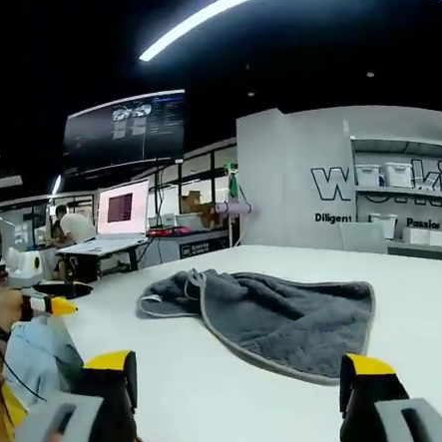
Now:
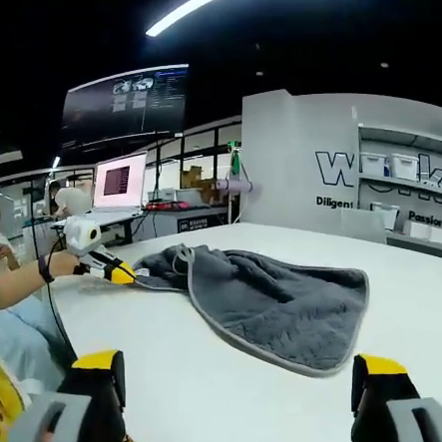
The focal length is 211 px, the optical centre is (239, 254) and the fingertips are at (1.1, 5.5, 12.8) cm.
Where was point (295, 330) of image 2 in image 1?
[309, 344]
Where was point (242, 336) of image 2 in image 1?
[260, 354]
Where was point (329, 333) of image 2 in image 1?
[341, 344]
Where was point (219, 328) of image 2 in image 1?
[235, 348]
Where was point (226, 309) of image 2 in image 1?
[241, 330]
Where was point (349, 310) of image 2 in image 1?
[357, 321]
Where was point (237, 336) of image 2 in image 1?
[255, 354]
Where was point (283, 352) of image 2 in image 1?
[300, 366]
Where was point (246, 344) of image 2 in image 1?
[264, 361]
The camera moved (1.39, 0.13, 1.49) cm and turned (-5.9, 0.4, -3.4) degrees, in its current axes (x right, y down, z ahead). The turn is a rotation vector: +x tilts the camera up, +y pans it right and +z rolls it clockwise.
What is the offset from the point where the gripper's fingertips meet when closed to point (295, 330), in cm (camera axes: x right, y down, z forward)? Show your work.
Same point in image 1: (309, 344)
Lens distortion: too large to triangulate
Depth ≈ 27.4 cm
Right of the camera ≈ 7.8 cm
Down from the camera ≈ 10.7 cm
Offset = (right, down, depth) - fingertips = (7.8, 10.7, 27.4) - (1.1, 5.5, 12.8) = (6.7, 5.2, 14.6) cm
Would closing now pinch that exact spot? no
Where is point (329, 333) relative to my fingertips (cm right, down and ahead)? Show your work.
Same point in image 1: (341, 344)
Lens distortion: too large to triangulate
Depth ≈ 26.5 cm
Right of the camera ≈ 12.7 cm
Down from the camera ≈ 11.3 cm
Offset = (right, down, depth) - fingertips = (12.7, 11.3, 26.5) - (1.1, 5.5, 12.8) = (11.6, 5.8, 13.7) cm
Would closing now pinch that exact spot? no
